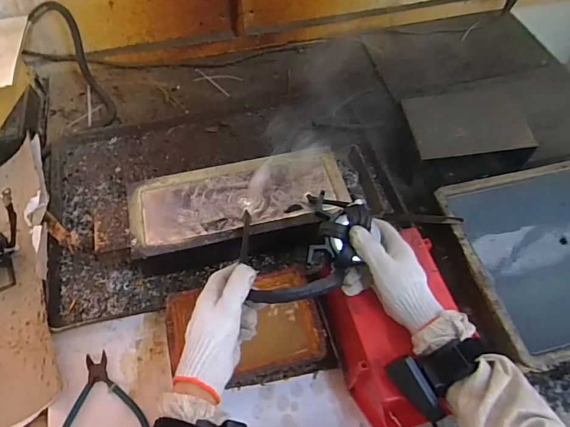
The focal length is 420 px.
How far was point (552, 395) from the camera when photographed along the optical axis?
5.131 ft

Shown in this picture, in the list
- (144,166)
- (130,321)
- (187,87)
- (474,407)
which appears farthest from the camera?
(187,87)

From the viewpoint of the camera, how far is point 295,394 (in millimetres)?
583

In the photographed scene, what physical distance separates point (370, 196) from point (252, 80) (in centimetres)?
43.7

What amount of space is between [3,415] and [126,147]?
49.6 cm

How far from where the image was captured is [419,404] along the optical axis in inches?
17.74

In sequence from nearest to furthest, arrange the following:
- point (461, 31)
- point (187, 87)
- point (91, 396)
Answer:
point (91, 396) < point (187, 87) < point (461, 31)

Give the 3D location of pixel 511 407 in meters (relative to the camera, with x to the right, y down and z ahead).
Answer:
(0.209, 0.179, 0.394)

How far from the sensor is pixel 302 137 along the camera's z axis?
743 millimetres

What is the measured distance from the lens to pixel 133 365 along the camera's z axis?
60.0cm

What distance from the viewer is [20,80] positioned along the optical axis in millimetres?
831

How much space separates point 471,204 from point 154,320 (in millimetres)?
1331

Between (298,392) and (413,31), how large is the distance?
91.2cm

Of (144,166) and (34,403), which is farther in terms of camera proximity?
(144,166)

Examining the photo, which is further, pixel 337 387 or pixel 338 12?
pixel 338 12

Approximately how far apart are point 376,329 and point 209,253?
0.300 meters

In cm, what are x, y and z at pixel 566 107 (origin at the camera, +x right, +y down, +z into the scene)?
(61.2, -23.2, 94.0)

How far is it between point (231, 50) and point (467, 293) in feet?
2.447

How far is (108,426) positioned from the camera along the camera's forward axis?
1.823 feet

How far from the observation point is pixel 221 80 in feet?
3.118

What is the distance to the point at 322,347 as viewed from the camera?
0.552 metres

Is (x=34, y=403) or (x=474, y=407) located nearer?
(x=474, y=407)

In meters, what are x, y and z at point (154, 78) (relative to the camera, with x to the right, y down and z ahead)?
(-0.301, -0.314, 0.955)
